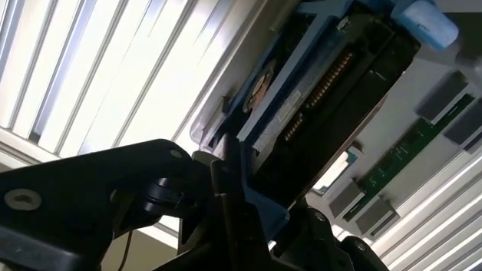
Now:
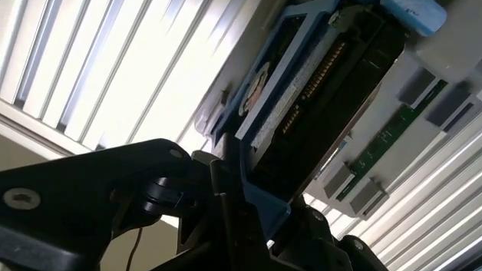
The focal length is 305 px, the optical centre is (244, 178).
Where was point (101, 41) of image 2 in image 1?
[75, 42]
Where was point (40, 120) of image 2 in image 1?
[10, 130]
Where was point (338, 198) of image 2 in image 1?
[344, 218]
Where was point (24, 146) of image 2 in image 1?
out of view
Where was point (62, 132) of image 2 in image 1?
[36, 143]
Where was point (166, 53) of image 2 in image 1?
[149, 55]
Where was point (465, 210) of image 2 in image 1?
[479, 223]
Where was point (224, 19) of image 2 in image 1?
[214, 19]
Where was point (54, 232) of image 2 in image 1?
on the gripper
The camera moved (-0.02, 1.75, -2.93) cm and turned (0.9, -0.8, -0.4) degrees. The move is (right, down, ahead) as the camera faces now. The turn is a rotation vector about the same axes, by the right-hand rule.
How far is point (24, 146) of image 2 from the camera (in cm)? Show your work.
Same point in image 1: out of view, so can't triangulate
Depth by eye ≈ 29.6 cm
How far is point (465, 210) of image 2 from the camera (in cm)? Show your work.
Same point in image 1: (479, 223)
Lens distortion: small
Corrected for the turn = (479, 223) rotated by (-0.9, 0.8, 0.4) degrees = (486, 230)
Disparity in x = 486 − 465 = 21 px
Pixels from centre = 486 − 244 = 242 px
Depth = (focal length × move right − pixels from centre × move ahead) ÷ disparity = (305 × (-0.02) − 242 × (-2.93)) ÷ 21 = (-6.1 − (-709.06)) ÷ 21 = 702.96 ÷ 21 = 33.5 cm
